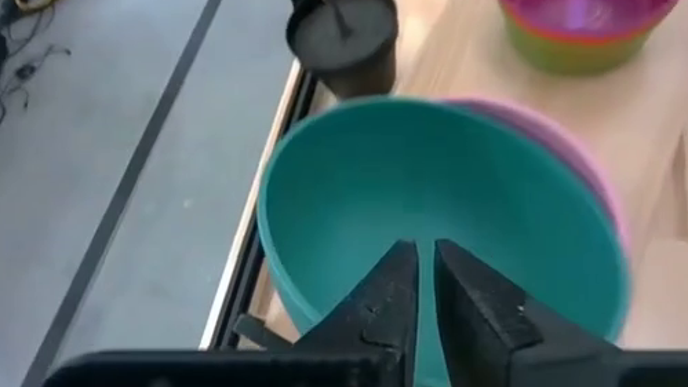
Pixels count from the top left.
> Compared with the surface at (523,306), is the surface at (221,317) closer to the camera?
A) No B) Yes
A)
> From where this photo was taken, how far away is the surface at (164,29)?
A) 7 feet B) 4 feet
A)
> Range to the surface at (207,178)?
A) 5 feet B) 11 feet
A)
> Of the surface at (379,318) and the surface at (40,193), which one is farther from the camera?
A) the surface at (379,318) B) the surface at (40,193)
B)
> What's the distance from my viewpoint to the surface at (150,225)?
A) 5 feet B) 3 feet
A)
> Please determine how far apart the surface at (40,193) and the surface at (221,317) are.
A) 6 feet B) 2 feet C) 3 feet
A)
